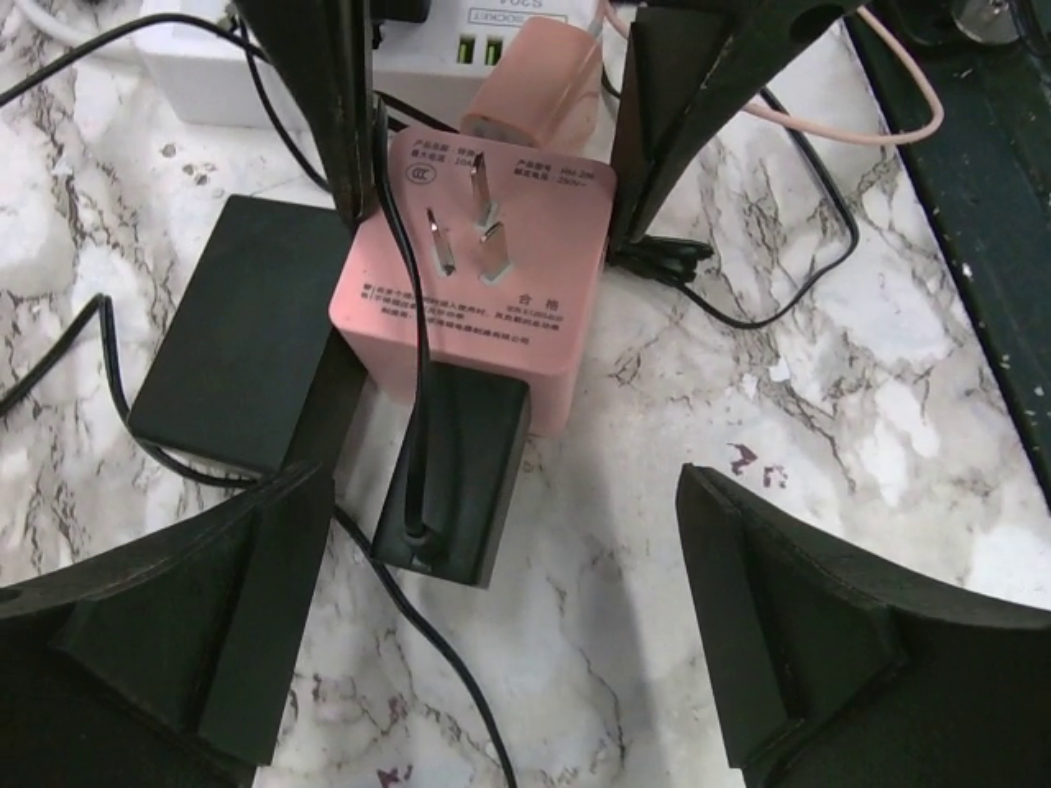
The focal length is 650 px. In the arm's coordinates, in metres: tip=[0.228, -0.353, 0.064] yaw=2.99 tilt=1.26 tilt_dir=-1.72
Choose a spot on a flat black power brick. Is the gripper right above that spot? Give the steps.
Flat black power brick: at (238, 335)
Going straight down, the gripper lands at: (501, 483)
Gap right in the image ≈ -0.066 m
Gap up in the image ≈ 0.036 m
Image right, in the arm's axes = (cos(yaw), sin(yaw)) = (cos(2.99), sin(2.99)) = (-0.989, 0.151)
Image up, in the arm's axes = (-sin(yaw), cos(yaw)) = (-0.151, -0.989)
Move = gap right * image right + gap up * image up = -0.066 * (-0.989, 0.151) + 0.036 * (-0.151, -0.989) = (0.060, -0.046) m
Target = tip + move = (0.228, -0.353) + (0.060, -0.046) = (0.288, -0.399) m
Distance to move = sqrt(0.060^2 + (-0.046)^2) = 0.076 m
Lined up (within 0.02 m)? 0.076 >= 0.02, so no
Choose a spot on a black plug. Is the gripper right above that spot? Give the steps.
Black plug: at (457, 476)
Going straight down, the gripper lands at: (501, 483)
Gap right in the image ≈ -0.010 m
Gap up in the image ≈ 0.000 m
Image right, in the arm's axes = (cos(yaw), sin(yaw)) = (cos(2.99), sin(2.99)) = (-0.989, 0.151)
Image up, in the arm's axes = (-sin(yaw), cos(yaw)) = (-0.151, -0.989)
Move = gap right * image right + gap up * image up = -0.010 * (-0.989, 0.151) + 0.000 * (-0.151, -0.989) = (0.010, -0.002) m
Target = tip + move = (0.228, -0.353) + (0.010, -0.002) = (0.238, -0.355) m
Distance to move = sqrt(0.010^2 + (-0.002)^2) = 0.010 m
Lined up (within 0.02 m)? 0.010 < 0.02, so yes
